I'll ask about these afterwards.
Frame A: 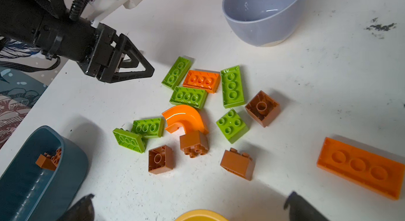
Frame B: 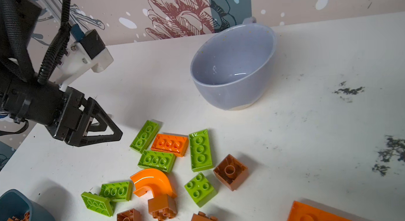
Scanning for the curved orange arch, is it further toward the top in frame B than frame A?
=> no
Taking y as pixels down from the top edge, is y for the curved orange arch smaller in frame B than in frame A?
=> no
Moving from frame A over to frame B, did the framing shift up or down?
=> up
